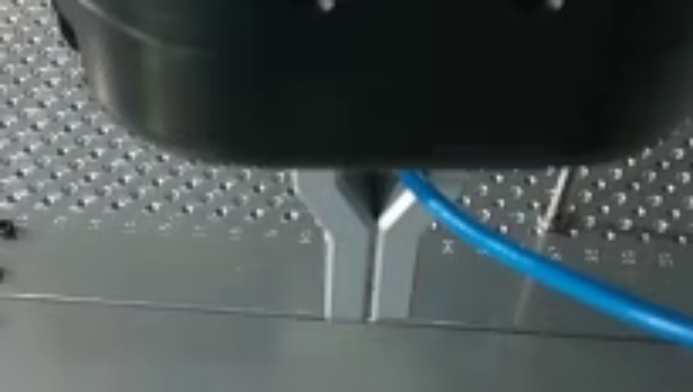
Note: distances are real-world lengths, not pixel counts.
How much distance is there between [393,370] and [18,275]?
0.207 metres

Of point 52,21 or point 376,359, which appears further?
point 52,21

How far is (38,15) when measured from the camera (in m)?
0.697

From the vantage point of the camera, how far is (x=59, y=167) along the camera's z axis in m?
0.601

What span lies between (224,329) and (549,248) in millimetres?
189

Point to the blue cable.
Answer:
[650, 319]

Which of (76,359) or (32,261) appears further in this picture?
(32,261)

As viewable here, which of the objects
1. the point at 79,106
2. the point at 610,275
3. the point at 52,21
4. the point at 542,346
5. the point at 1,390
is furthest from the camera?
the point at 52,21

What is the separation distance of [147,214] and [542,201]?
0.752 feet

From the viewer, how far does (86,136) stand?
620 mm

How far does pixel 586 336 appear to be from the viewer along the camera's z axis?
1.778ft

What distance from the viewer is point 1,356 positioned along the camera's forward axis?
508mm

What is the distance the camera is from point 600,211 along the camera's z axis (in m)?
0.602

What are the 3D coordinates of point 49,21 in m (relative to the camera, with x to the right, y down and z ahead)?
(-0.201, -0.118, 0.692)

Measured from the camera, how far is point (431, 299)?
21.68 inches

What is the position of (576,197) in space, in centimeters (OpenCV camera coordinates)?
(13.4, 0.1, 60.8)

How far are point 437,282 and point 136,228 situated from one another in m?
0.171

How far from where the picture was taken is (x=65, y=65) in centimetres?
66.3
